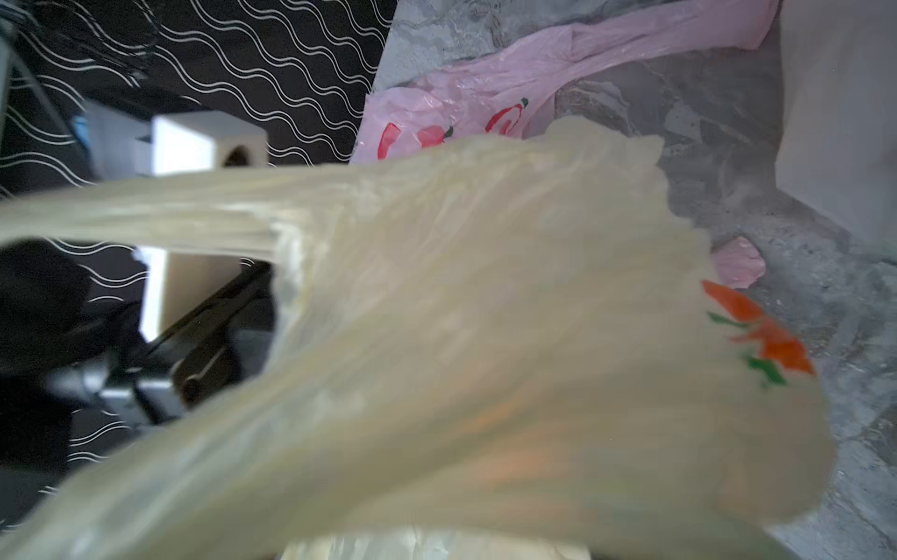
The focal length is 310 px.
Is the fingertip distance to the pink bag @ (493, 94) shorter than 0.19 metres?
no
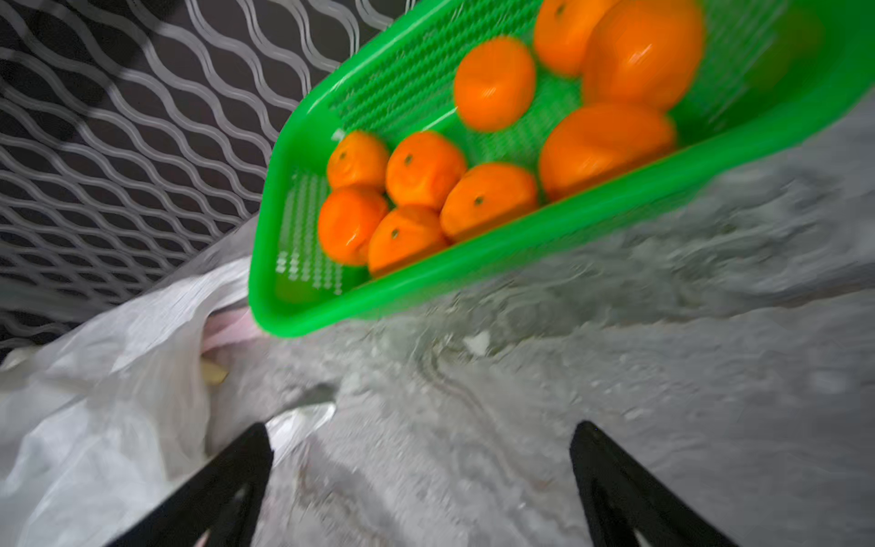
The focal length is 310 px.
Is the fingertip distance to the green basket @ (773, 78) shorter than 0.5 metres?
yes
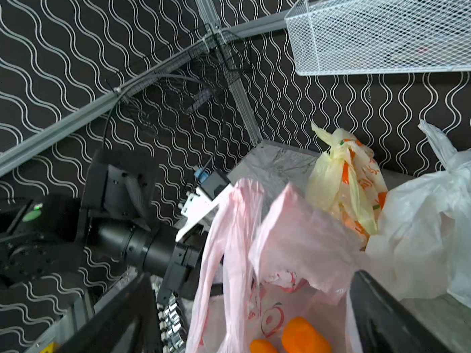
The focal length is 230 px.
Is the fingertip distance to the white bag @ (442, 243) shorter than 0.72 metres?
yes
